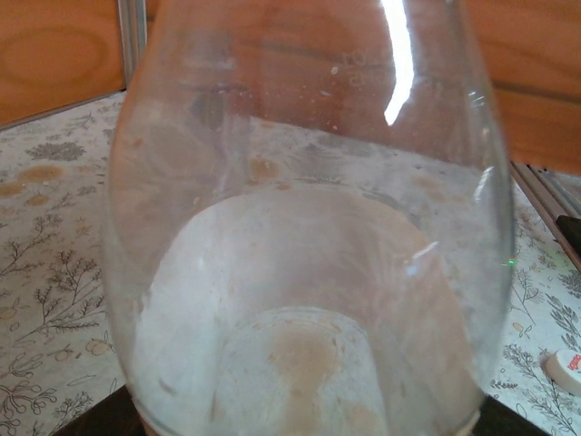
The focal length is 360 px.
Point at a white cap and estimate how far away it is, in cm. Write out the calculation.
Location: (564, 365)
Opposite edges: (563, 350), (563, 389)
Apparent span = 389 - 350 = 39 px
Actual span ≈ 2.7 cm
Distance = focal length × actual span / apparent span = 360 × 2.7 / 39 = 24.9 cm
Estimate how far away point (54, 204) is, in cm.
33.7
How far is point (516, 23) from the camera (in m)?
0.541
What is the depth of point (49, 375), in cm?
20.0
